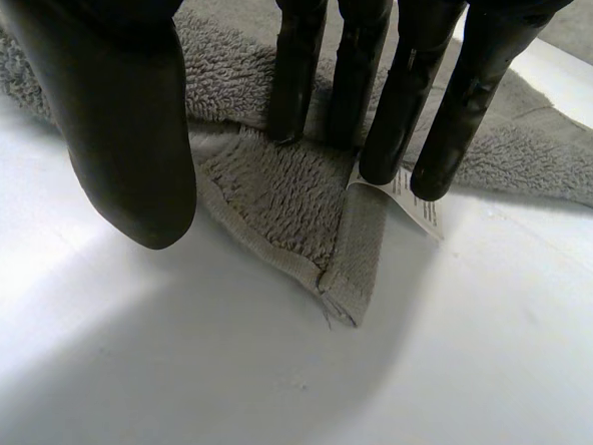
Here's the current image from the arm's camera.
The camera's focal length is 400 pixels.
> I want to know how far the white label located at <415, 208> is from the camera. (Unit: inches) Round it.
6in
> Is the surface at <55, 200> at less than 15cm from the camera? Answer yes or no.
yes
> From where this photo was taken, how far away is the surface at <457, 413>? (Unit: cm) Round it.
11cm
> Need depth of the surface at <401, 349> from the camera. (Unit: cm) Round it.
12cm
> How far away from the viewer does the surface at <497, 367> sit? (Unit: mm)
124mm
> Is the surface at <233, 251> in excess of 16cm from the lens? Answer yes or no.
no
